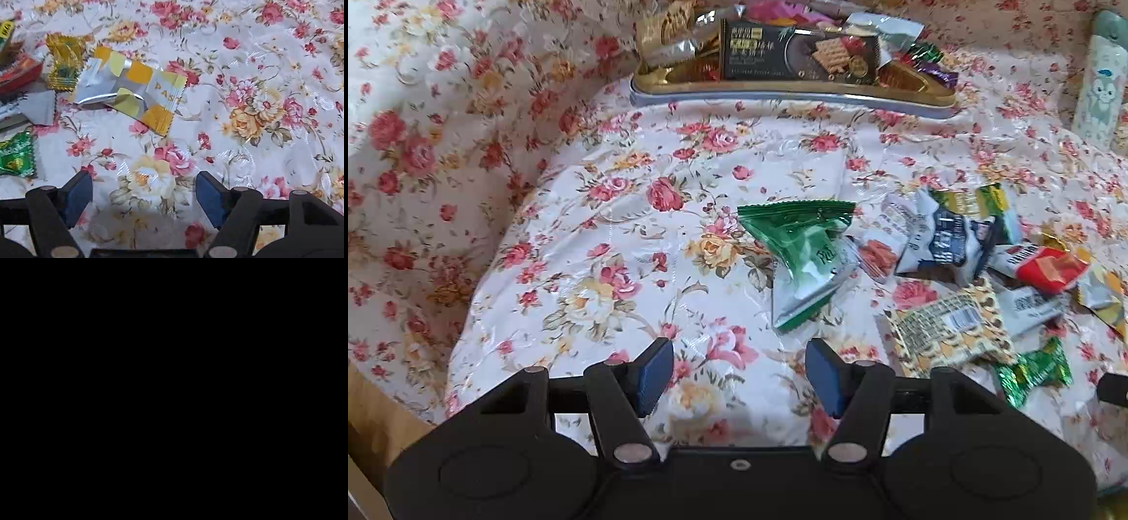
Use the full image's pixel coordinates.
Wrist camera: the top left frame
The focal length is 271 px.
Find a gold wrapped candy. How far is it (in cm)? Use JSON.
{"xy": [65, 63], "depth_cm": 19.9}
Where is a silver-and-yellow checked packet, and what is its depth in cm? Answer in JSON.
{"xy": [135, 92], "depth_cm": 18.7}
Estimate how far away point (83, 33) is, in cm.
23.8
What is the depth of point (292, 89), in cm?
20.2
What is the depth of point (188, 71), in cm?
21.3
